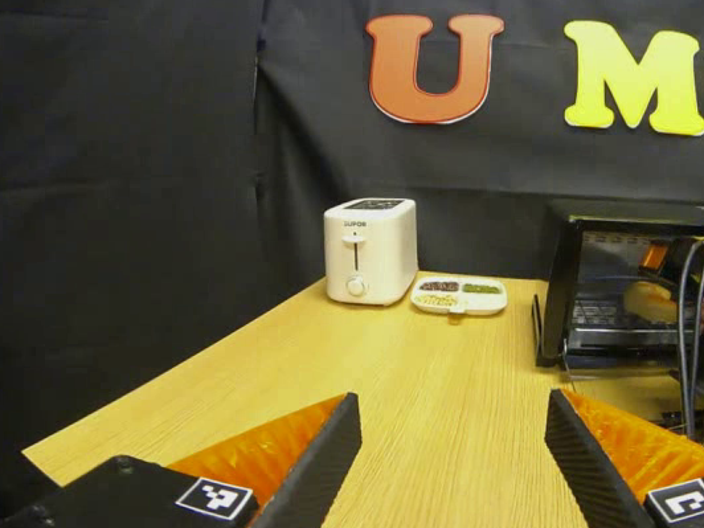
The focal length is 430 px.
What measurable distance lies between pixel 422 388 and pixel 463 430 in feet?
0.258

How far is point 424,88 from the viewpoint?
81.9cm

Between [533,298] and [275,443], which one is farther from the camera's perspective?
[533,298]

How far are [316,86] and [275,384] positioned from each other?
2.397ft

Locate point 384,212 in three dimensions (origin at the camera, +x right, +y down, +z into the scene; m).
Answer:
(0.045, -0.083, 0.600)

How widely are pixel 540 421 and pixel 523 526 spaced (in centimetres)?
13.1

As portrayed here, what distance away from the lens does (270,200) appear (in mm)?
945

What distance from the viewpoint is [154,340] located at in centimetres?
74.2

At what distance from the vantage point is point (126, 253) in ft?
2.226

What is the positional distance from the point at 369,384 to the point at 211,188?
0.595 meters

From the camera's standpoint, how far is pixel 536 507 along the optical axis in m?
0.216

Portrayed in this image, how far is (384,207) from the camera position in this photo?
66.6cm

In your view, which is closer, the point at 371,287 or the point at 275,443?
the point at 275,443

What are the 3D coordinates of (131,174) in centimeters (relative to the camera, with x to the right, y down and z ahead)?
(-40.0, -15.9, 66.2)

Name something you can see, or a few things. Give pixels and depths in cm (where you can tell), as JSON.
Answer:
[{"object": "wooden table", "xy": [442, 526], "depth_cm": 21.5}, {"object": "oven", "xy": [602, 290]}, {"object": "white toaster", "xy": [372, 250], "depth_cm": 59.7}]

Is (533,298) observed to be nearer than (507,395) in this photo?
No

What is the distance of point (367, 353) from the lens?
1.544ft

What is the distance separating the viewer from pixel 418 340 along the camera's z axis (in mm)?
499
